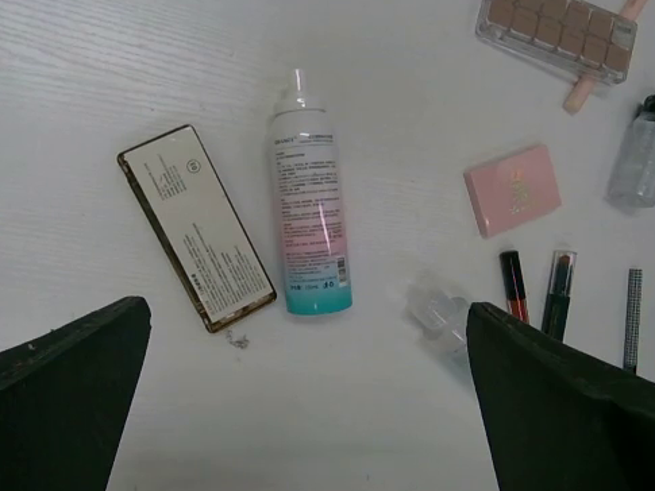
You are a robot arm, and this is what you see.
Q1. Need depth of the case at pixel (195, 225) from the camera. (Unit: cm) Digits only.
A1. 33.7

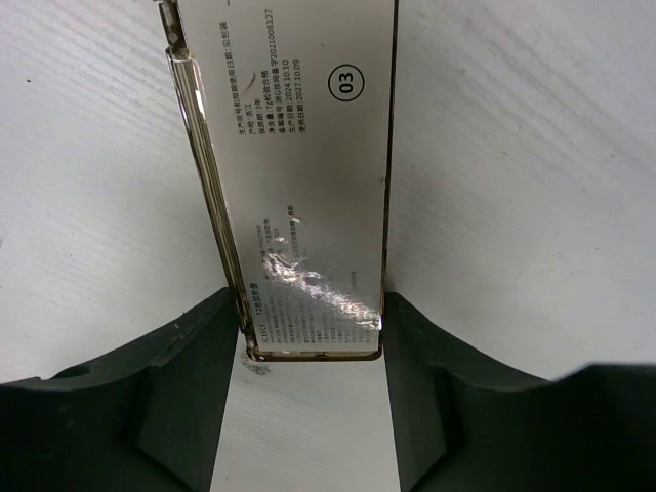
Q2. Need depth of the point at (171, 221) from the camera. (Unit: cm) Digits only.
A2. 13.0

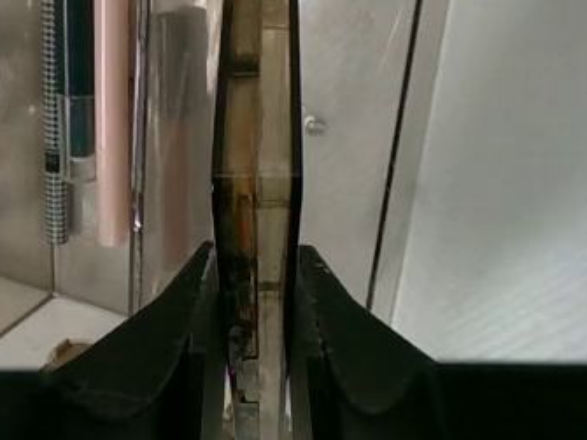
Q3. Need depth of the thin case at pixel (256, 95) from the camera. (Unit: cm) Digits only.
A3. 10.9

